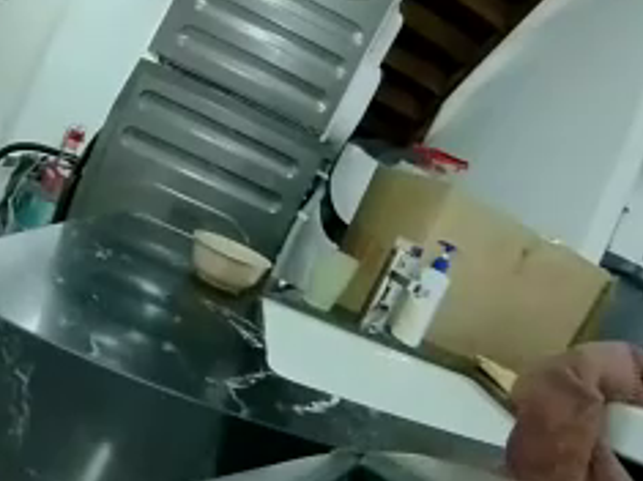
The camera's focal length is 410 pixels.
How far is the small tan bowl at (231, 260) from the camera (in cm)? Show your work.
Physical span ~ 9.6 cm
Opposite edges: (193, 249), (257, 281)
Span in the image = sqrt((257 - 193)**2 + (281 - 249)**2) = 72 px
Distance from the camera = focal length * physical span / span in the image = 410 * 9.6 / 72 = 54.7 cm
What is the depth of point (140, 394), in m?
0.256
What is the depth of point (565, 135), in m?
1.427
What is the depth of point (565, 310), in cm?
94.9
